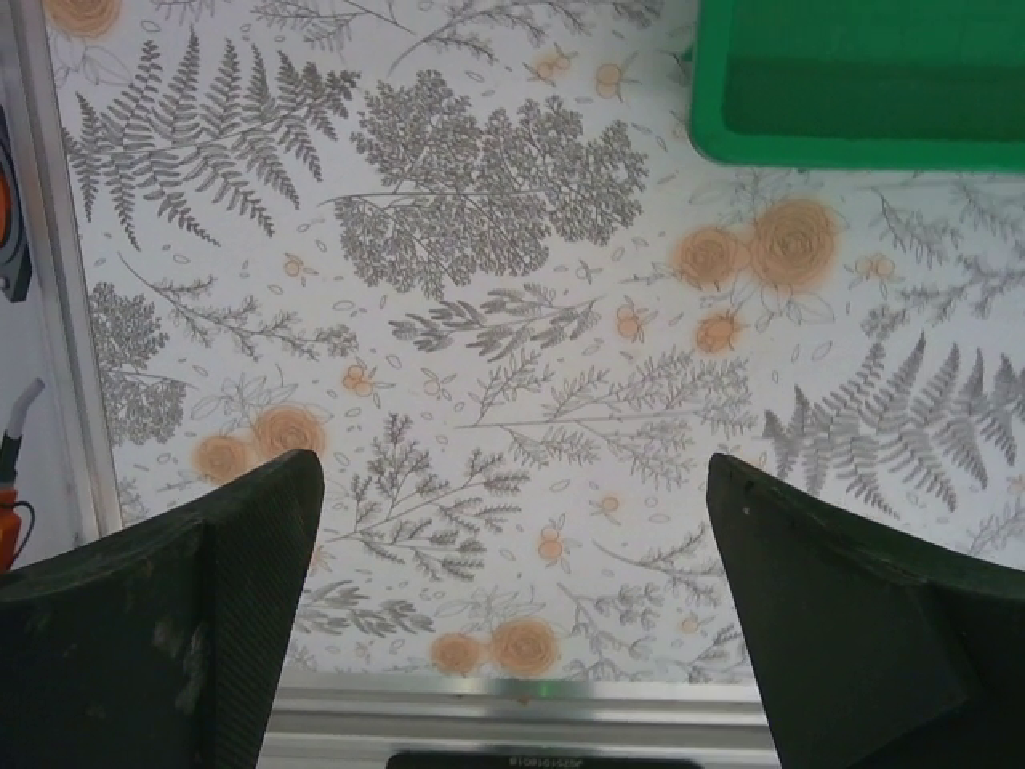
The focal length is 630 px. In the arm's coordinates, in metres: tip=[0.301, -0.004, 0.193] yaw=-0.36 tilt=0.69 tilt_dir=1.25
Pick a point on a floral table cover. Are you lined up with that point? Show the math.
Floral table cover: pixel (425, 244)
Going straight down, the gripper lands at: (526, 357)
Error right in the picture ≈ -0.052 m
Error up in the picture ≈ 0.058 m
Picture right, in the arm's axes = (cos(yaw), sin(yaw)) = (cos(-0.36), sin(-0.36)) = (0.936, -0.352)
Picture up, in the arm's axes = (-sin(yaw), cos(yaw)) = (0.352, 0.936)
Move = error right · picture right + error up · picture up = -0.052 · (0.936, -0.352) + 0.058 · (0.352, 0.936) = (-0.028, 0.073) m
Goal = tip + move = (0.301, -0.004) + (-0.028, 0.073) = (0.273, 0.069) m
Distance to move = √((-0.028)² + 0.073²) = 0.078 m
Lined up (within 0.02 m)? 0.078 ≥ 0.02, so no
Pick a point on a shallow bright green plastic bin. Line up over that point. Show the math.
Shallow bright green plastic bin: pixel (835, 84)
Going straight down, the gripper lands at: (526, 357)
Error right in the picture ≈ 0.144 m
Error up in the picture ≈ 0.131 m
Picture right, in the arm's axes = (cos(yaw), sin(yaw)) = (cos(-0.36), sin(-0.36)) = (0.936, -0.352)
Picture up, in the arm's axes = (-sin(yaw), cos(yaw)) = (0.352, 0.936)
Move = error right · picture right + error up · picture up = 0.144 · (0.936, -0.352) + 0.131 · (0.352, 0.936) = (0.181, 0.072) m
Goal = tip + move = (0.301, -0.004) + (0.181, 0.072) = (0.482, 0.068) m
Distance to move = √(0.181² + 0.072²) = 0.195 m
Lined up before moving (within 0.02 m)? 0.195 ≥ 0.02, so no
